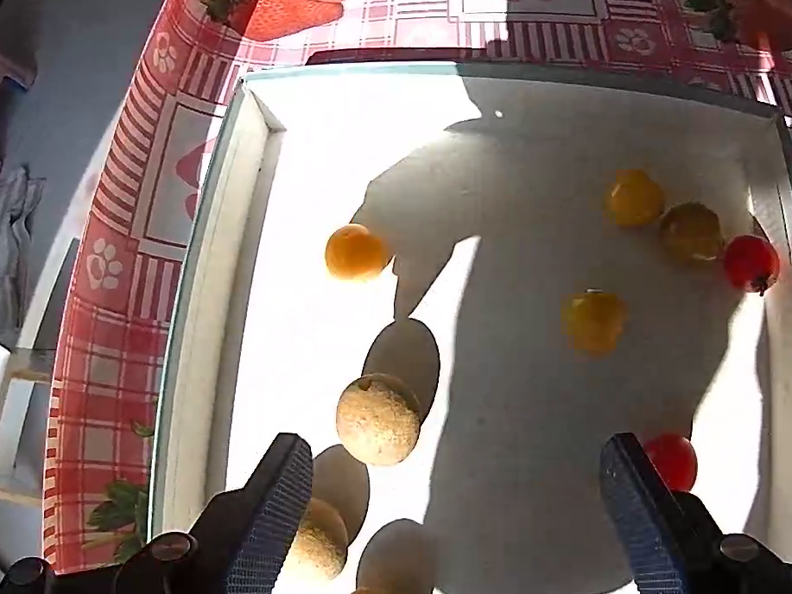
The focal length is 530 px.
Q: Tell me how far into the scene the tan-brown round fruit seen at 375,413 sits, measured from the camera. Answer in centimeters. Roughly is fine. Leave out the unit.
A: 15
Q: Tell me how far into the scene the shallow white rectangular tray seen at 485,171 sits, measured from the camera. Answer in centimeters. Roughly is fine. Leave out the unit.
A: 20
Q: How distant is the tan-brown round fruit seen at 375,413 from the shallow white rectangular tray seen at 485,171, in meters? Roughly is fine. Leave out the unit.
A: 0.10
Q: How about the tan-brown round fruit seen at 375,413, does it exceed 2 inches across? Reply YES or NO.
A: NO
